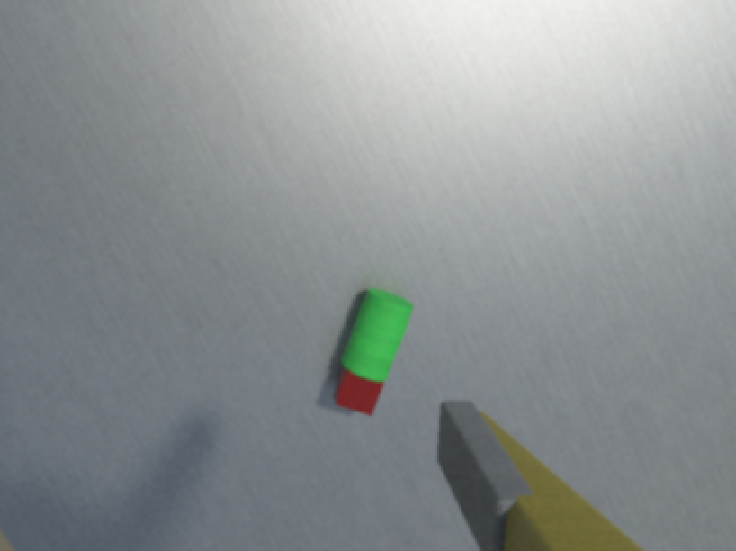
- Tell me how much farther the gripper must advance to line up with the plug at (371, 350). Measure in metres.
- Around 0.109 m to go.
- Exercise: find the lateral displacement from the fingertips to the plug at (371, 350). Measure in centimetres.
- Looks like 4.9 cm to the right.
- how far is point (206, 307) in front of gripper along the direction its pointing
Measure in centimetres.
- 12.5 cm along the approach axis.
